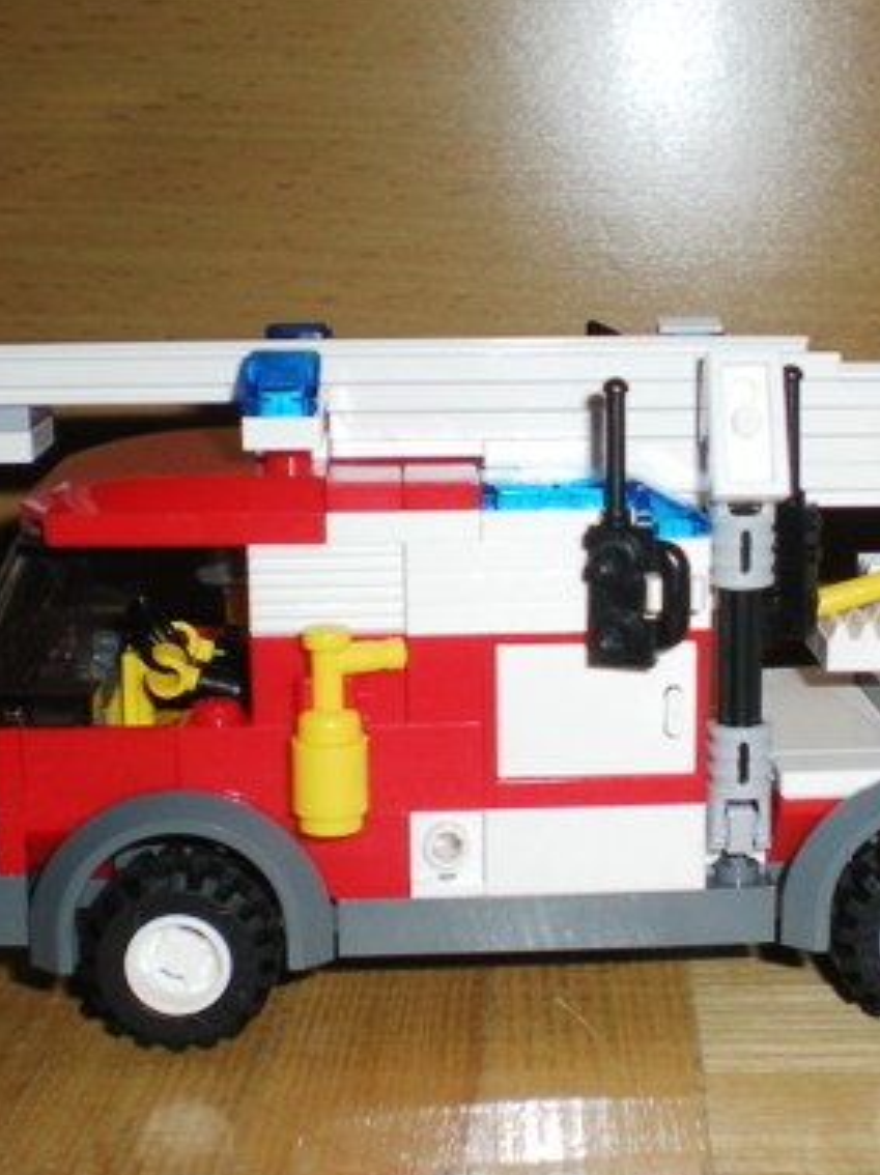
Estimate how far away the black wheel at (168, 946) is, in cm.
22.3
